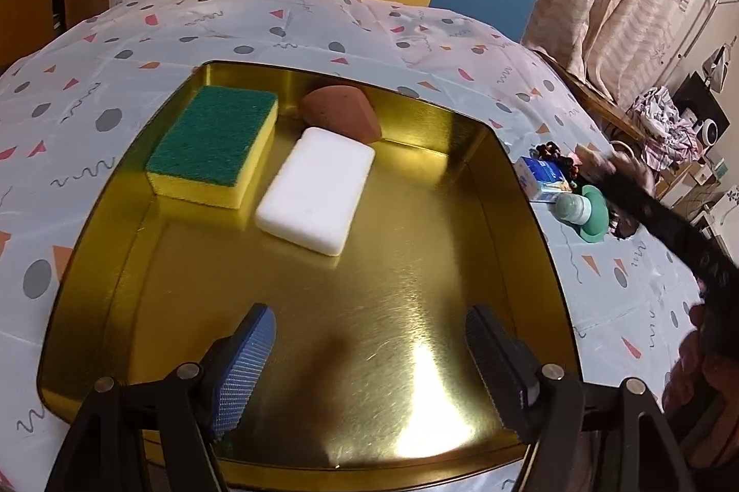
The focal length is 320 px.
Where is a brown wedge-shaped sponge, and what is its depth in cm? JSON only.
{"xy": [341, 112], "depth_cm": 24.0}
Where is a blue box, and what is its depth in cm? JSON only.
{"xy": [542, 176], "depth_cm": 33.2}
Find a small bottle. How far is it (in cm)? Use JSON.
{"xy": [572, 204], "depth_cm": 32.2}
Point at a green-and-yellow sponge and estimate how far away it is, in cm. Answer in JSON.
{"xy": [213, 148], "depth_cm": 18.9}
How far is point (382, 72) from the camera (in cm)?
40.8
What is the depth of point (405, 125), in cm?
29.1
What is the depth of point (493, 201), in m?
0.268
